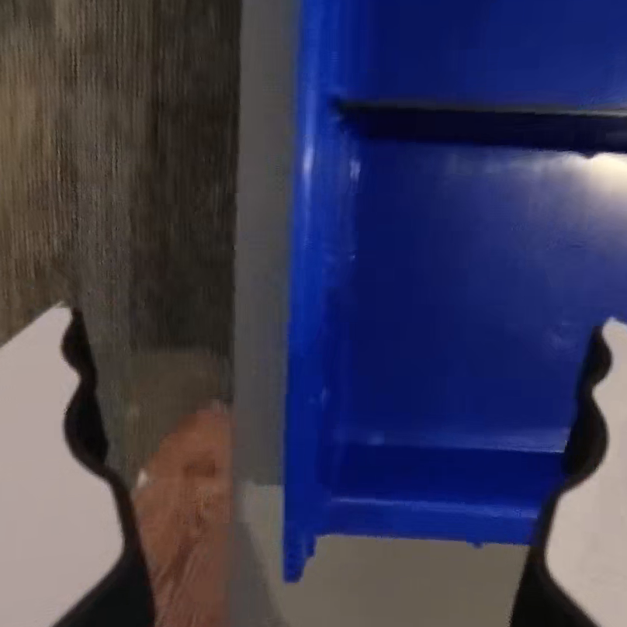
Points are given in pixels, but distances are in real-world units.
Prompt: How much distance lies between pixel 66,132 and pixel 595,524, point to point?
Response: Pixel 66,132 and pixel 595,524 sit about 1060 mm from each other.

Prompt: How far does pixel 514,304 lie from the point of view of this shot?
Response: The distance between the lens and pixel 514,304 is 259 mm.

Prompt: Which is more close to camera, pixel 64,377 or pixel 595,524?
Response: Comparing how far pixel 64,377 and pixel 595,524 are from the camera, the nearer is pixel 595,524.

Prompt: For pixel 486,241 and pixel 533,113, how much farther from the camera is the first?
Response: Along the optical axis, pixel 486,241 lies beyond pixel 533,113 by 71 mm.

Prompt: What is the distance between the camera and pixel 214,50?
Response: The range from the camera to pixel 214,50 is 965 mm.

